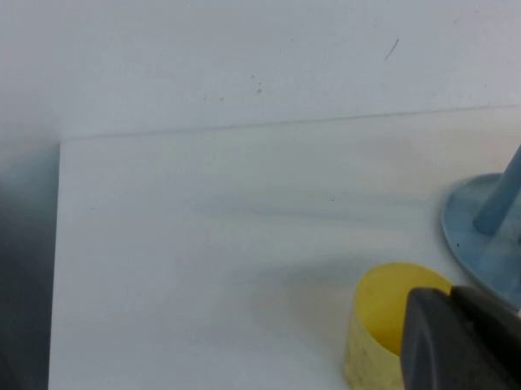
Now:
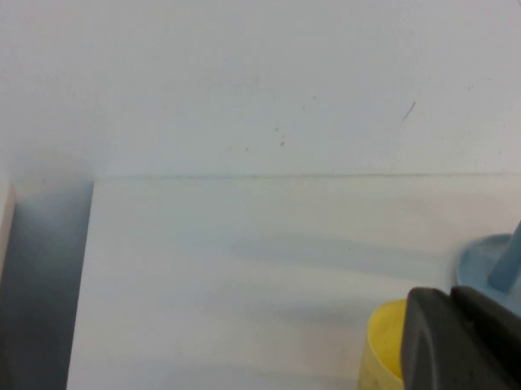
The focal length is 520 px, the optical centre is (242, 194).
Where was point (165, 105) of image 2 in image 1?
[129, 56]
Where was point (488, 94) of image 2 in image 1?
[474, 25]
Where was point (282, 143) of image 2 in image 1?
[258, 90]
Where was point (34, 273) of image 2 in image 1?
[9, 237]
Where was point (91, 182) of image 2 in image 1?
[57, 143]
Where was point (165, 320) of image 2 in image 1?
[146, 291]
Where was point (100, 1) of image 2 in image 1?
out of view
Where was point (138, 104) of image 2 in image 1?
[99, 57]
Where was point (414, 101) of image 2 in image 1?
[396, 37]
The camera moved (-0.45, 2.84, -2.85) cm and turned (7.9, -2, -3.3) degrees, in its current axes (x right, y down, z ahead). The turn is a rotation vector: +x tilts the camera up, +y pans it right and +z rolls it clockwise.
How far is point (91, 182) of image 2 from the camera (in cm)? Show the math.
Match in image 1: (57, 143)
Lens distortion: small
Corrected for the turn = (57, 143) rotated by (-7.9, 2, 3.3) degrees = (79, 205)
Disparity in y = 205 - 182 = 23 px
Pixels from centre = 205 - 194 = 11 px
Depth = (focal length * move down - pixels from centre * move ahead) / disparity = (520 * 2.84 - 11 * (-2.85)) / 23 = (1476.8 - (-31.35)) / 23 = 1508.15 / 23 = 65.6 cm
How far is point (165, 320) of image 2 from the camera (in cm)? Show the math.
Match in image 1: (146, 291)
Lens distortion: small
Corrected for the turn = (146, 291) rotated by (-7.9, 2, 3.3) degrees = (154, 361)
Disparity in y = 361 - 320 = 41 px
Pixels from centre = 361 - 194 = 167 px
Depth = (focal length * move down - pixels from centre * move ahead) / disparity = (520 * 2.84 - 167 * (-2.85)) / 41 = (1476.8 - (-475.95)) / 41 = 1952.75 / 41 = 47.6 cm
